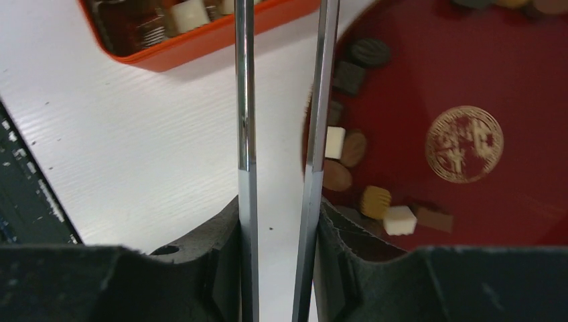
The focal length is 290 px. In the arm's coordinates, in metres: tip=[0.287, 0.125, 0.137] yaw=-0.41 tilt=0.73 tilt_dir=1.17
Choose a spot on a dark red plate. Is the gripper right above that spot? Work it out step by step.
Dark red plate: at (472, 157)
Where the gripper would land: (283, 157)
Error right in the picture ≈ 0.175 m
Error up in the picture ≈ 0.001 m
Picture right, in the arm's axes = (cos(yaw), sin(yaw)) = (cos(-0.41), sin(-0.41)) = (0.917, -0.399)
Picture up, in the arm's axes = (-sin(yaw), cos(yaw)) = (0.399, 0.917)
Move = error right × picture right + error up × picture up = 0.175 × (0.917, -0.399) + 0.001 × (0.399, 0.917) = (0.161, -0.069) m
Target = tip + move = (0.287, 0.125) + (0.161, -0.069) = (0.448, 0.056) m
Distance to move = √(0.161² + (-0.069)²) = 0.175 m
Lined up (within 0.02 m)? 0.175 ≥ 0.02, so no
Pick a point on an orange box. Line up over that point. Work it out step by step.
Orange box: at (211, 37)
Where the gripper would land: (283, 157)
Error right in the picture ≈ -0.053 m
Error up in the picture ≈ 0.099 m
Picture right, in the arm's axes = (cos(yaw), sin(yaw)) = (cos(-0.41), sin(-0.41)) = (0.917, -0.399)
Picture up, in the arm's axes = (-sin(yaw), cos(yaw)) = (0.399, 0.917)
Move = error right × picture right + error up × picture up = -0.053 × (0.917, -0.399) + 0.099 × (0.399, 0.917) = (-0.009, 0.112) m
Target = tip + move = (0.287, 0.125) + (-0.009, 0.112) = (0.278, 0.237) m
Distance to move = √((-0.009)² + 0.112²) = 0.112 m
Lined up before moving (within 0.02 m)? 0.112 ≥ 0.02, so no
